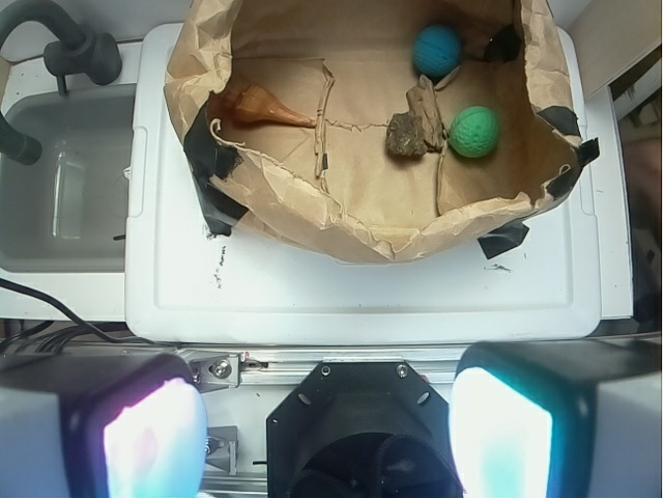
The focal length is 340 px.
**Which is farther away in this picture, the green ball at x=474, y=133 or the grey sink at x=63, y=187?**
I think the grey sink.

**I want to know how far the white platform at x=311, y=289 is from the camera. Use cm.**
The white platform at x=311, y=289 sits about 29.0 cm away.

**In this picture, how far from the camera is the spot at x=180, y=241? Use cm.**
It's 29.8 cm away.

